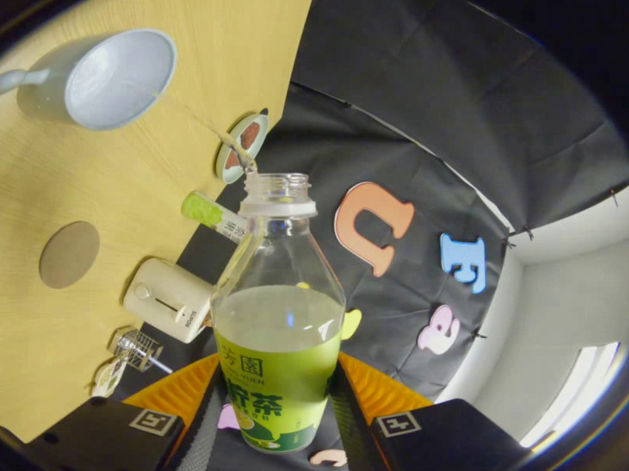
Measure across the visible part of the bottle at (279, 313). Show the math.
Real size ≈ 5.7 cm
Opposite edges: (212, 313), (343, 313)
Size in the image = 343 - 212 = 131 px
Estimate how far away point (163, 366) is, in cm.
66.5
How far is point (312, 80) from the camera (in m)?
0.69
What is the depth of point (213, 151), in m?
0.56
